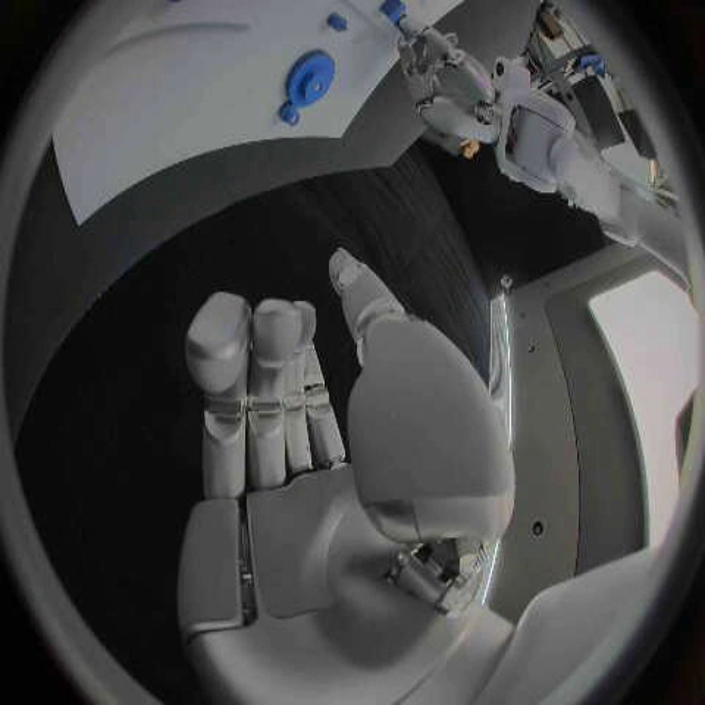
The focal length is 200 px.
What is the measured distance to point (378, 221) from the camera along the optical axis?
1.12 meters

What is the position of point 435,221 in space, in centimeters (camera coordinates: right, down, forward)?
(85.9, -102.6, 165.5)

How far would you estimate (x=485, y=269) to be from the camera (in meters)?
2.36

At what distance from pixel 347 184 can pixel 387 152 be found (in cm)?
59.0

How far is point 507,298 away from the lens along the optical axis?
2.31m

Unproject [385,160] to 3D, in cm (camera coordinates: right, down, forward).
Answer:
(13.3, -53.4, 55.8)

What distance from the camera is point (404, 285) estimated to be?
46.94 inches

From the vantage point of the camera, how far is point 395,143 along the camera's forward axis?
467 millimetres

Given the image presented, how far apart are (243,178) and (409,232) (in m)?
1.36

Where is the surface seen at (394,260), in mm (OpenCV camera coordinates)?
(294, -459, 1162)

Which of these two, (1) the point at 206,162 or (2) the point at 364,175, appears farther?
(2) the point at 364,175

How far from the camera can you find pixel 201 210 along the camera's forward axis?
0.20 m

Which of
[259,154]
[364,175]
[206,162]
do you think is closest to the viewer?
[206,162]

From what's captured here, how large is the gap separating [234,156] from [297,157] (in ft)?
0.43

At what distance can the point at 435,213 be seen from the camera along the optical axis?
1.70 meters

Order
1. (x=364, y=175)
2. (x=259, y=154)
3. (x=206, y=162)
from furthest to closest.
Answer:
(x=364, y=175) > (x=259, y=154) > (x=206, y=162)

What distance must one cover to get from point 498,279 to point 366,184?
8.103 ft

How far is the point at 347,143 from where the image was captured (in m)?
0.33

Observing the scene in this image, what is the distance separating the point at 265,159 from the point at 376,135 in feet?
1.02

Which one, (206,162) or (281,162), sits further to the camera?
(281,162)

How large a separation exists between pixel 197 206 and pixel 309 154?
0.20 m

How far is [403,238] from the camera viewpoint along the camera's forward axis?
1.26 m
